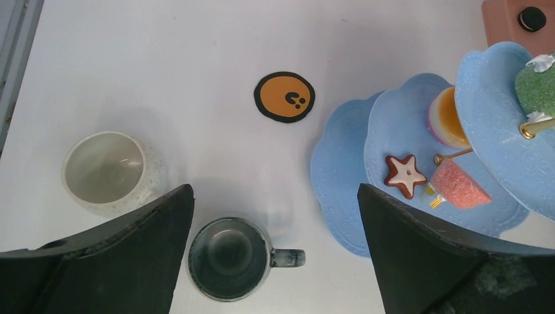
If the white mug at <105, 169> tows the grey-green mug at <229, 258> behind it, which way is the pair heading in the image, right or left?
left
Is the grey-green mug at <229, 258>'s center x pixel coordinate less than the white mug at <105, 169>'s?
no
